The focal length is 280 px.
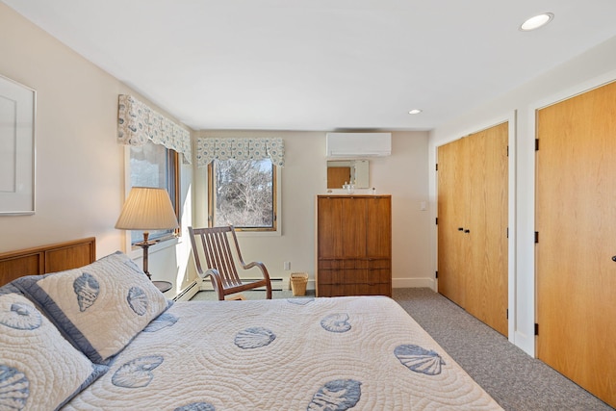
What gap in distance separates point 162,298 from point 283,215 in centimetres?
252

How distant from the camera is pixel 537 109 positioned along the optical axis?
2271mm

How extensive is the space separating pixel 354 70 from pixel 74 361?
7.60 ft

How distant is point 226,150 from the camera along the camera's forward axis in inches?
153

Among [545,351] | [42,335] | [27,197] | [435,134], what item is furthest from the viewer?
[435,134]

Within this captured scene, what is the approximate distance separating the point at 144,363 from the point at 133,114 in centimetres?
206

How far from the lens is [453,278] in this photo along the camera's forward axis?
3.48 m

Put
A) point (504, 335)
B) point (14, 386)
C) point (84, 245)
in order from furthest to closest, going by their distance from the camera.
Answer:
point (504, 335) → point (84, 245) → point (14, 386)

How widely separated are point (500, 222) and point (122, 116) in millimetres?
3591

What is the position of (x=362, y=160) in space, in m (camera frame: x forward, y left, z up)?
(4.06, -0.80, 0.67)

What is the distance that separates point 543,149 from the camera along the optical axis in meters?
2.23

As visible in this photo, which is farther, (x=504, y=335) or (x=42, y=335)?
(x=504, y=335)

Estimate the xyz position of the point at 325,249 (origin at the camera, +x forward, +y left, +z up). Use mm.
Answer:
(3475, -224, -557)

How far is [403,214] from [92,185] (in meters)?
3.65

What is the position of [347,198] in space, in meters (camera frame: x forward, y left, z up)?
(3.49, -0.51, 0.09)

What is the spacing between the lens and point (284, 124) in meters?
3.64

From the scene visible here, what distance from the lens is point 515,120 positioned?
2.50 m

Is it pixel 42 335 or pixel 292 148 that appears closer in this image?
pixel 42 335

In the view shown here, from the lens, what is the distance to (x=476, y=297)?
3057 millimetres

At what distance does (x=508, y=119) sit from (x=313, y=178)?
236 cm

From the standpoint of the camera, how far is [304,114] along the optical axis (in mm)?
3211

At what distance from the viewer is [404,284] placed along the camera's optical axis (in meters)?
4.09

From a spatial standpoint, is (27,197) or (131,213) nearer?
(27,197)
